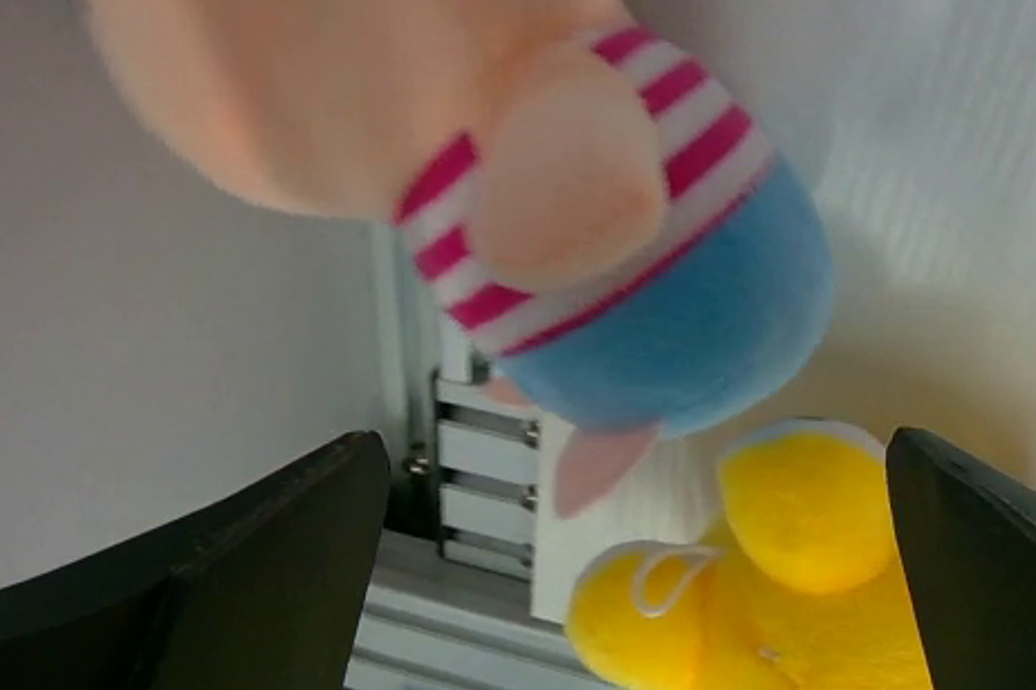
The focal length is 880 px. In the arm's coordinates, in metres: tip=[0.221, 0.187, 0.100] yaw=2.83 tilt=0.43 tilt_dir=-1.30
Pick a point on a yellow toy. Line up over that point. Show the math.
Yellow toy: at (774, 630)
Spot straight below the gripper: (649, 419)
Offset right in the image ~ 0.025 m
Offset up in the image ~ -0.059 m
Image right, in the arm's axes = (cos(yaw), sin(yaw)) = (cos(2.83), sin(2.83)) = (-0.952, 0.307)
Image up, in the arm's axes = (-sin(yaw), cos(yaw)) = (-0.307, -0.952)
Move = offset right * image right + offset up * image up = 0.025 * (-0.952, 0.307) + (-0.059) * (-0.307, -0.952) = (-0.006, 0.064) m
New position = tip + move = (0.221, 0.187) + (-0.006, 0.064) = (0.215, 0.251) m
Distance to move = sqrt((-0.006)**2 + 0.064**2) = 0.064 m
Lined up before moving (within 0.02 m)? 0.064 >= 0.02, so no
